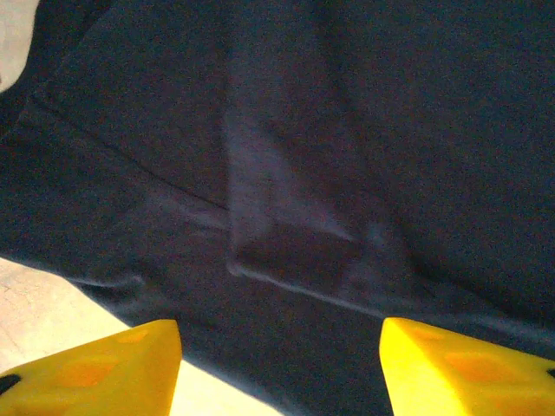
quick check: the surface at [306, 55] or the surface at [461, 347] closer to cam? surface at [461, 347]
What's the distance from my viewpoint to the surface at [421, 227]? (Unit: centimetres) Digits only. 15.1
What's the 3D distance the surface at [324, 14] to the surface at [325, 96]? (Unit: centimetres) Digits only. 3.7
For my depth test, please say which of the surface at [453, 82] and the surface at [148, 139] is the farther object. surface at [148, 139]
